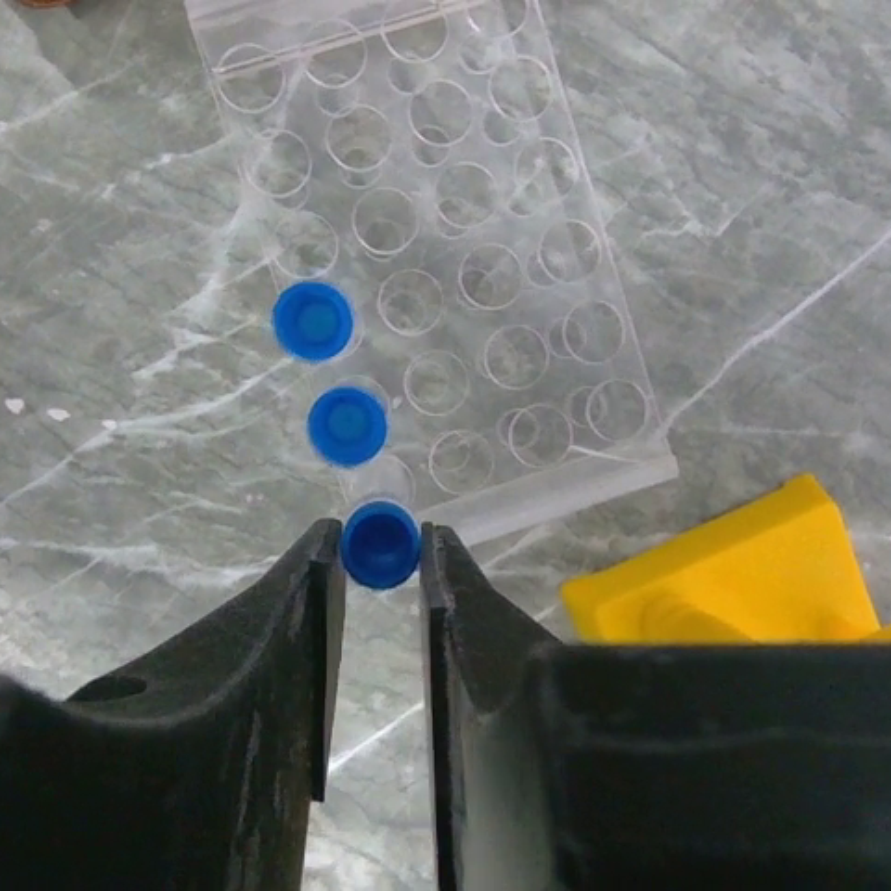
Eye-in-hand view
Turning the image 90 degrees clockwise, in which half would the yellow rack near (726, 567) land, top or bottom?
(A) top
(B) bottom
B
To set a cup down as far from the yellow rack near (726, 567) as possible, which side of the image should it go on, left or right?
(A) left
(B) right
A
